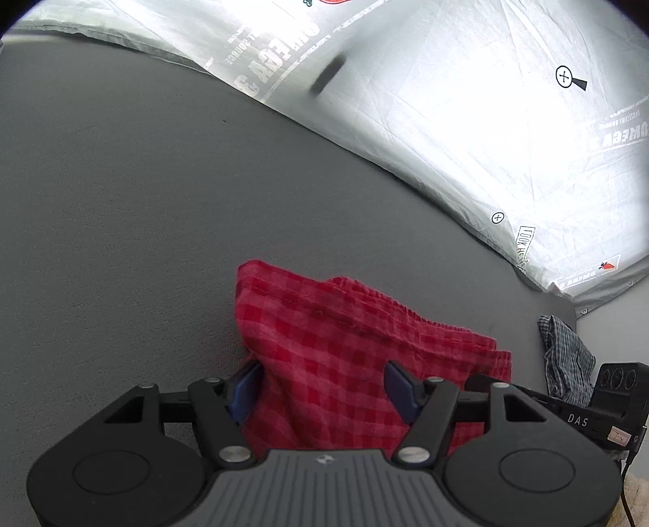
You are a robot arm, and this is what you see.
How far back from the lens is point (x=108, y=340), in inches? 4.9 in
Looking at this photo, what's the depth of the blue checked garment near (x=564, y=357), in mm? 457 mm
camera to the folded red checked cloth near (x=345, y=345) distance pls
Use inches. 6.2 in
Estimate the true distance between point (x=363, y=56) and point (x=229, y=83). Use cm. 15.1 cm
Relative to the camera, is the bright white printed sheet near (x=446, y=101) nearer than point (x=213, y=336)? Nope
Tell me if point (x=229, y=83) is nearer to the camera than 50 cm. Yep
